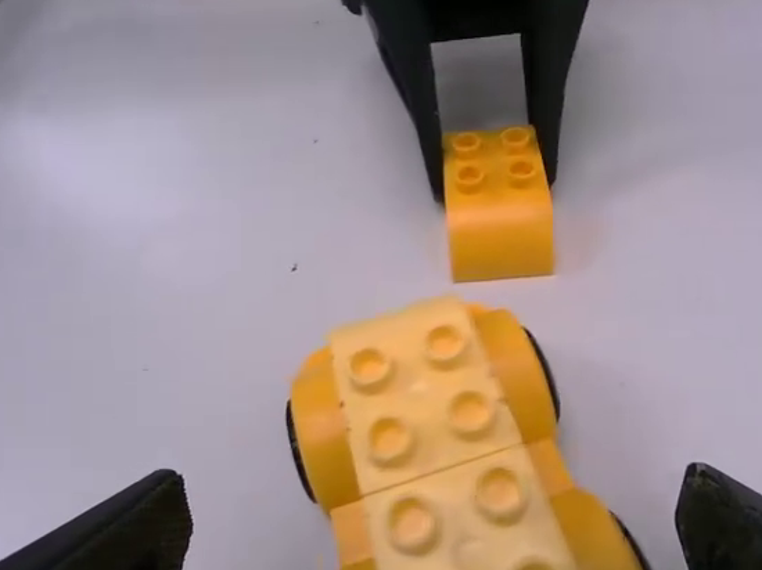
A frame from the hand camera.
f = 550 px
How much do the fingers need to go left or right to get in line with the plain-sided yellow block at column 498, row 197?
Maybe 0.8 inches right.
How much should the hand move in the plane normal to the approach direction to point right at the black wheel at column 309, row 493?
Shift 1.1 inches left and 0.9 inches down.
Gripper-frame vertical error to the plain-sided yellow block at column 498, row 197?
I'd say 1.1 inches up.
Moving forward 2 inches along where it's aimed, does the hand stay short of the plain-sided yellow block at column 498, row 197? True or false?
true
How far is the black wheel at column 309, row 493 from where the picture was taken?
4.9 inches, roughly.
